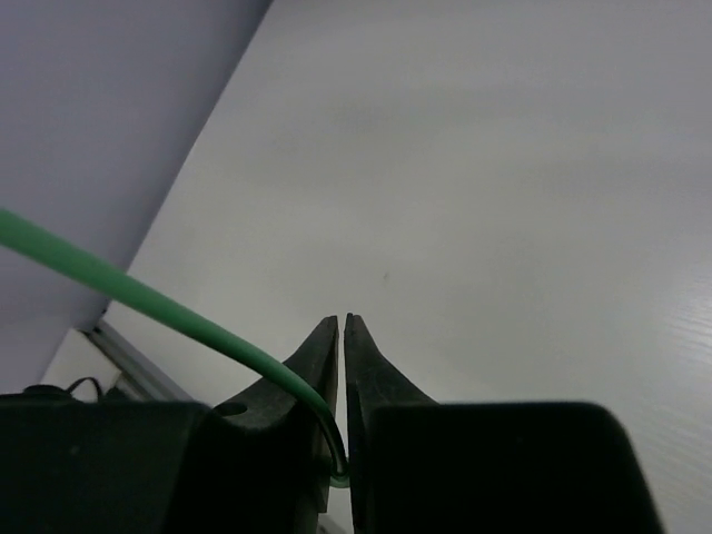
Compute the depth of the spot at (662, 457) in camera coordinates. Use centimeters. Write numbers in words. Answer: twenty-three centimetres
Given the spot at (653, 168) and the spot at (62, 50), return the one farther from the camera. Answer: the spot at (62, 50)
What is the distance between the camera and the spot at (223, 381)? Use centimeters. Write numbers in words. Answer: forty-four centimetres
Can you tell how far the spot at (630, 128) is from the camera? Use centimeters. Write numbers in words. Answer: thirty-one centimetres
Check whether the distance from the camera to the spot at (659, 507) exceeds 40 centimetres. Answer: no
How far off is the spot at (421, 368) from whoever took this picture? Use centimeters. Write numbers in words. Answer: thirty-three centimetres
